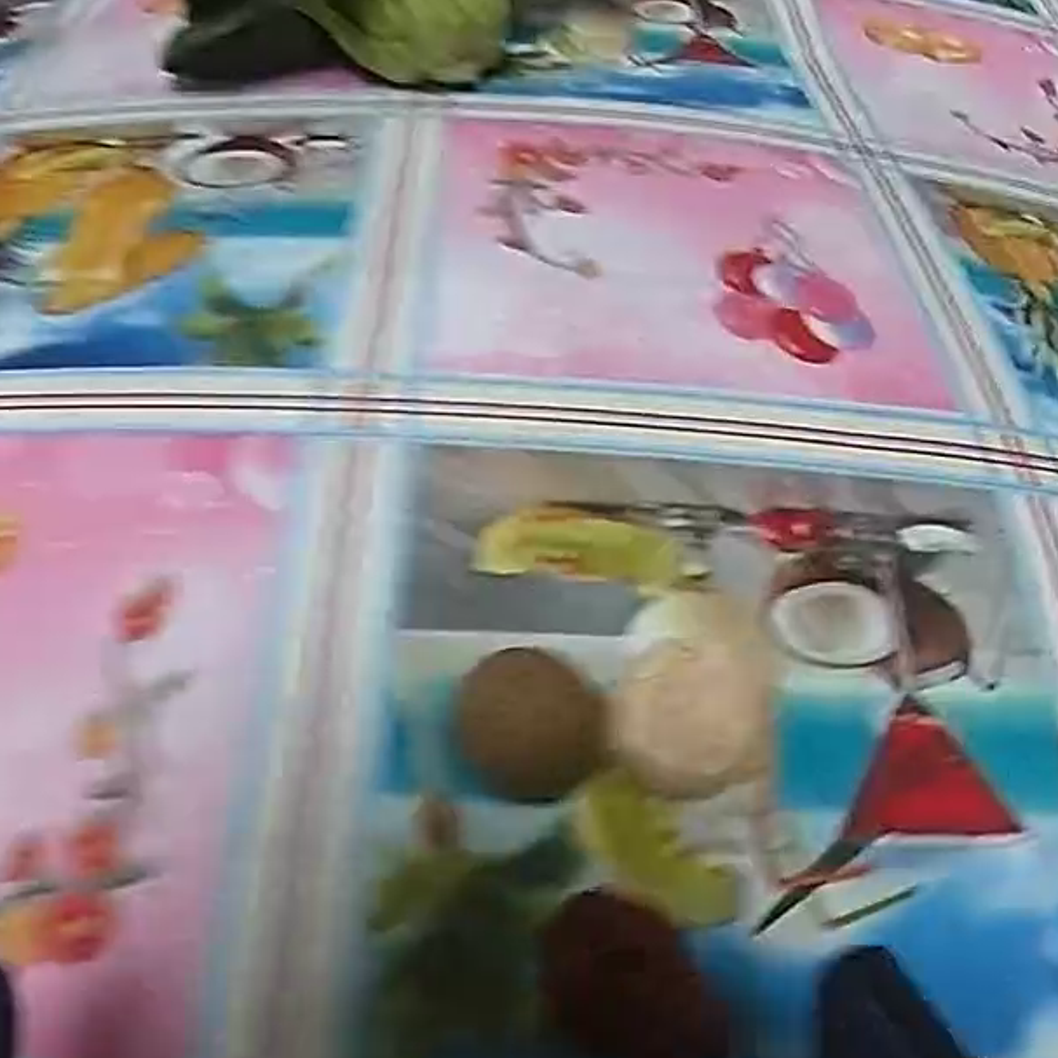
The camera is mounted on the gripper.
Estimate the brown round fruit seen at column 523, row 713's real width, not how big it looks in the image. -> 0.9 inches
